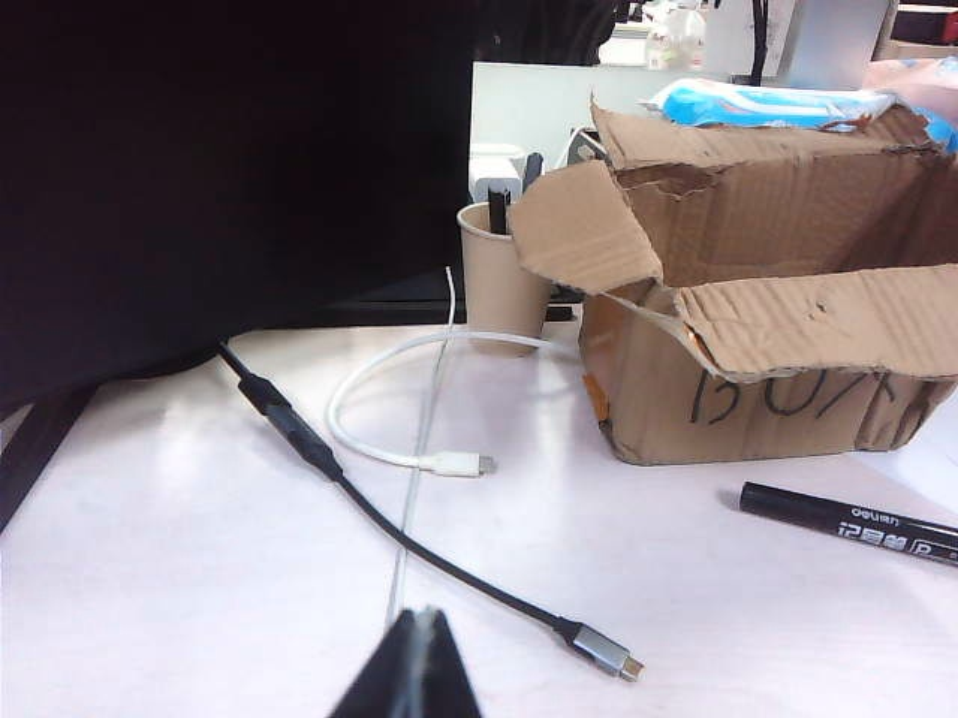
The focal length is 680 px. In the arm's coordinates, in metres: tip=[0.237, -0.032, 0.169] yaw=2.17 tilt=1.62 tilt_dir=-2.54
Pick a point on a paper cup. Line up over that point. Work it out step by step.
Paper cup: at (506, 299)
Where the gripper would land: below the image
Offset right in the image ≈ 0.022 m
Offset up in the image ≈ 0.357 m
Image right, in the arm's axes = (cos(yaw), sin(yaw)) = (cos(2.17), sin(2.17)) = (-0.564, 0.826)
Image up, in the arm's axes = (-sin(yaw), cos(yaw)) = (-0.826, -0.564)
Move = offset right × image right + offset up × image up = 0.022 × (-0.564, 0.826) + 0.357 × (-0.826, -0.564) = (-0.307, -0.183) m
New position = tip + move = (0.237, -0.032) + (-0.307, -0.183) = (-0.070, -0.215) m
Length of the move = √((-0.307)² + (-0.183)²) = 0.357 m
Lined up to begin with (within 0.02 m)? 0.357 ≥ 0.02, so no
